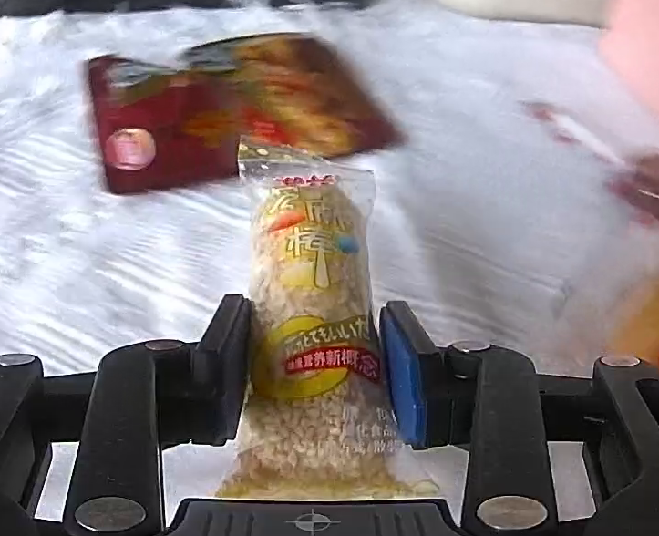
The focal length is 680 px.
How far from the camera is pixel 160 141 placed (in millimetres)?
261

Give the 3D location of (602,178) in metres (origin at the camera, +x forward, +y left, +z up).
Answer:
(0.293, -0.125, 0.038)

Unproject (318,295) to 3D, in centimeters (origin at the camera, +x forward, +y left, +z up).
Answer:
(14.1, 0.2, -0.6)

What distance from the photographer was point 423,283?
0.770 ft

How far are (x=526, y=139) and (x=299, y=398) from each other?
222mm

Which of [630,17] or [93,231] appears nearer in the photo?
[93,231]

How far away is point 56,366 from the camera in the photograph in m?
0.19

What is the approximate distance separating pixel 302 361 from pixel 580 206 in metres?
0.19

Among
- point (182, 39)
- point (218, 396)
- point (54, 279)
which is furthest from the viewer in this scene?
point (182, 39)

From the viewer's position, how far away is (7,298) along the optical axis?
20.7 centimetres

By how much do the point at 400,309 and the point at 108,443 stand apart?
73mm

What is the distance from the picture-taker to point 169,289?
22.0 cm

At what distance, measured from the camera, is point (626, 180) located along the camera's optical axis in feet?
0.93

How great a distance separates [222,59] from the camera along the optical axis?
29.3 centimetres

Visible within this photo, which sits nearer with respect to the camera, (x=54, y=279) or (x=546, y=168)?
(x=54, y=279)

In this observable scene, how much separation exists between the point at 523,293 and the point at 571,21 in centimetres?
25.5

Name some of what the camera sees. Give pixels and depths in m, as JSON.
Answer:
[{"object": "grain bar", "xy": [314, 271], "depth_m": 0.147}]

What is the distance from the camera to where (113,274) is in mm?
221
